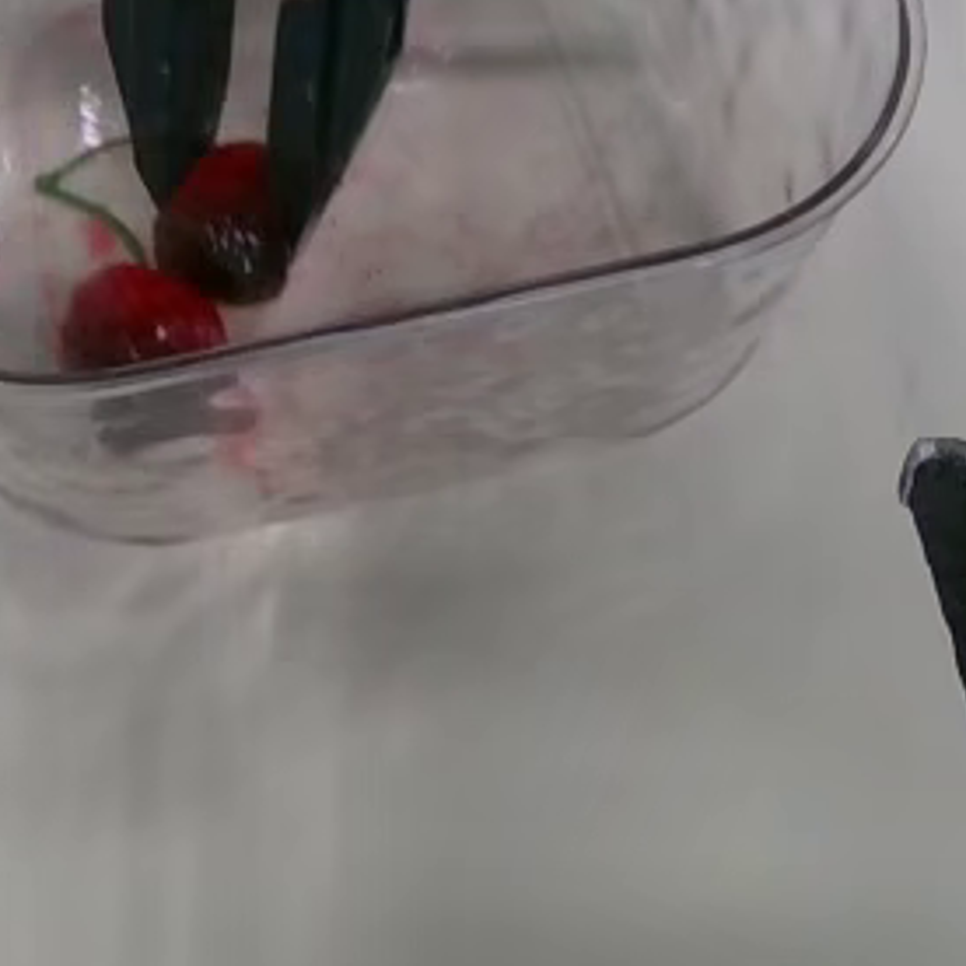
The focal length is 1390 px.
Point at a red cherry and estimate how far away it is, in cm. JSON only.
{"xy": [127, 313], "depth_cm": 22.9}
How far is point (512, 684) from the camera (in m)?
0.210
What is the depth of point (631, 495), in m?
0.223
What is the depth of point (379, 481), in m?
0.225
